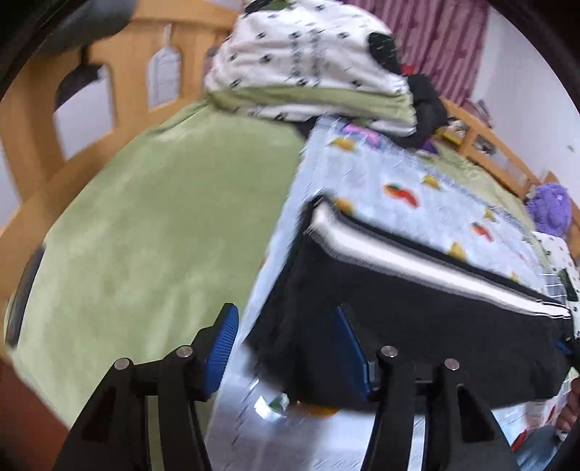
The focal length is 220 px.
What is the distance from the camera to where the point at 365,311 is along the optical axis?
210mm

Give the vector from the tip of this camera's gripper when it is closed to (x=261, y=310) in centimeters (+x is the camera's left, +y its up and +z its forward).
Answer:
(2.1, -1.7, 6.1)

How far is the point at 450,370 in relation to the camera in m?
0.058

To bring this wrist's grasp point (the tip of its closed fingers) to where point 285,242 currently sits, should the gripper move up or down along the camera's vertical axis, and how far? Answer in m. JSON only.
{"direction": "up", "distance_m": 0.046}

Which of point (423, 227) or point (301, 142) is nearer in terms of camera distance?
point (423, 227)

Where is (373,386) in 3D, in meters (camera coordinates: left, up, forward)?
(-0.030, -0.046, 0.063)

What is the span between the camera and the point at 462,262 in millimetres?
276

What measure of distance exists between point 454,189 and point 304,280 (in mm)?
571

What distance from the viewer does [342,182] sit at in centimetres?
36.1

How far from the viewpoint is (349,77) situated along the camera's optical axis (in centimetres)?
44.4

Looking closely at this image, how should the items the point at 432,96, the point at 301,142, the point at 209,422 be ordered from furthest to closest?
the point at 432,96
the point at 301,142
the point at 209,422

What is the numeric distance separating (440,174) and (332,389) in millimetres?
664

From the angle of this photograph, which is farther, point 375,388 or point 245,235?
point 245,235

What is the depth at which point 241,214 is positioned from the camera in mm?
277

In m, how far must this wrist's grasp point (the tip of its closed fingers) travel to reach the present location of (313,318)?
0.071

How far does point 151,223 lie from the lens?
0.236 m

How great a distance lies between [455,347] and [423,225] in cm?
22.3

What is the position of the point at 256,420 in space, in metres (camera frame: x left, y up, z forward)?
(0.022, -0.125, 0.131)

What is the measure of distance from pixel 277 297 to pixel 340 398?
0.343ft

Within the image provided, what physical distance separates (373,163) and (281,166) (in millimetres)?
210

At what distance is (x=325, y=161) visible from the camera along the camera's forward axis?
1.296ft

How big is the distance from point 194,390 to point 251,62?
0.709m

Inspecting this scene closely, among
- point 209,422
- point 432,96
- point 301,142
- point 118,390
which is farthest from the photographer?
point 432,96

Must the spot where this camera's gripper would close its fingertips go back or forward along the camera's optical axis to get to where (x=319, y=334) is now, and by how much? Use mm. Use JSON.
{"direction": "forward", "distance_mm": 52}

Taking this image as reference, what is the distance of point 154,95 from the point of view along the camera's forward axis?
371 mm

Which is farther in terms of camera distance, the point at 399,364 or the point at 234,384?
the point at 234,384

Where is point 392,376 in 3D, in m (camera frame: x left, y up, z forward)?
(-0.036, -0.042, 0.061)
